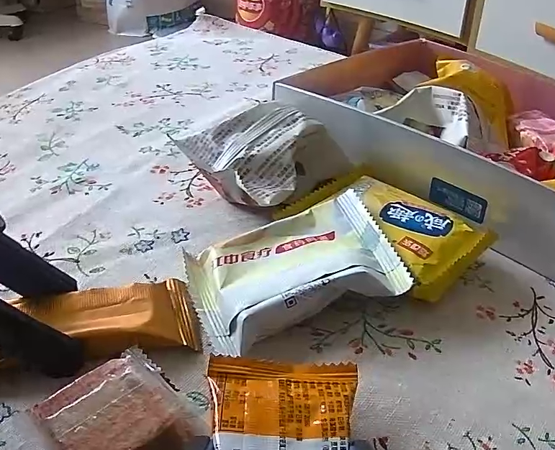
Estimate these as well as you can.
How far is the gold bar at pixel (x=132, y=313) located from pixel (x=200, y=50) (centimeters)? Just the number.
37.6
How far is pixel (x=152, y=325) located from pixel (x=78, y=233) (centimeters)? Just the number.
9.4
How far is pixel (x=494, y=130) located from pixel (x=51, y=34) (centimeters)? Just the number.
192.5
How far is pixel (x=438, y=355) located from pixel (x=197, y=425) (centimeters)? Just the number.
9.7
Pixel (x=438, y=355) or pixel (x=200, y=50), which one's closer?
pixel (x=438, y=355)
